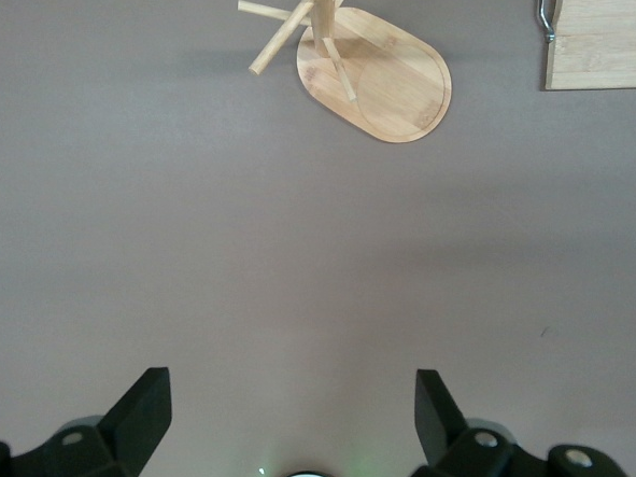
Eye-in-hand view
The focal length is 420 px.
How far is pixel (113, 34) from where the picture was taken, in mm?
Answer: Pixel (113, 34) sits about 567 millimetres away.
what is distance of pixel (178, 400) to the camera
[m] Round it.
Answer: About 0.69 metres from the camera.
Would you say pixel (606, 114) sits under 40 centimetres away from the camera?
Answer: no
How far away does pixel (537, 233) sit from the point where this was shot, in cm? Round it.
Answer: Maybe 61 centimetres.
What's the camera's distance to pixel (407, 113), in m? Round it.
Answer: About 0.57 metres.
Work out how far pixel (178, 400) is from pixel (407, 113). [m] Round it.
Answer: Estimated: 0.58 metres.
